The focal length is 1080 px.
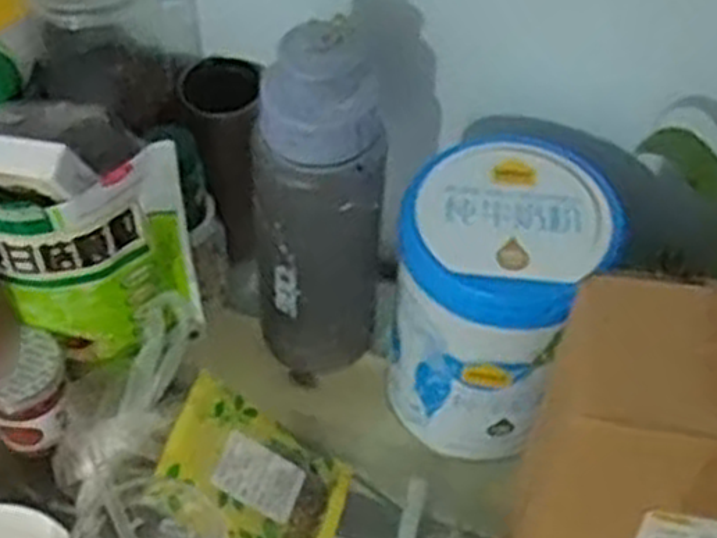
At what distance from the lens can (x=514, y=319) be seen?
0.625m

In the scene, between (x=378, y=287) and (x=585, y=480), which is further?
(x=378, y=287)

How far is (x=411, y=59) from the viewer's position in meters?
0.702

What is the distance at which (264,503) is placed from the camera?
0.693 m

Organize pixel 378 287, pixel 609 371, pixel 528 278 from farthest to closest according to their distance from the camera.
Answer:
1. pixel 378 287
2. pixel 528 278
3. pixel 609 371

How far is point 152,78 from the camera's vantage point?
73.4 centimetres

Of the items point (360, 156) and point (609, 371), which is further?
point (360, 156)

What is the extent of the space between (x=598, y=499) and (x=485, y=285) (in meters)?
0.151

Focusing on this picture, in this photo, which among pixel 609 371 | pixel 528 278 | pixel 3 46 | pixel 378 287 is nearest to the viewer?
pixel 609 371

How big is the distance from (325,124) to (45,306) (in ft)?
0.769

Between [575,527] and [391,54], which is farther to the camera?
[391,54]

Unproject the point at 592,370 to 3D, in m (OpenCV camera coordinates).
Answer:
(0.109, 0.047, 0.507)

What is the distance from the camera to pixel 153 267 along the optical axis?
70.4 centimetres

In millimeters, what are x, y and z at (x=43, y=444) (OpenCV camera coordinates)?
(-215, 120, 725)

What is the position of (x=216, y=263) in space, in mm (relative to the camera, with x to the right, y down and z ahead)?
(-107, -4, 804)

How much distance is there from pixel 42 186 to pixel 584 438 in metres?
0.330

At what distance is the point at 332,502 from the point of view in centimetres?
72.9

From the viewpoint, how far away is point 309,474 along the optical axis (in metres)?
0.716

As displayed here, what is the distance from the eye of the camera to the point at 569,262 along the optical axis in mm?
616

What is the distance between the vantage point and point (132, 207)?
0.660 meters

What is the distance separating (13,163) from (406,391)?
0.296 m

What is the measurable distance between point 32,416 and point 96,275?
11.4 centimetres
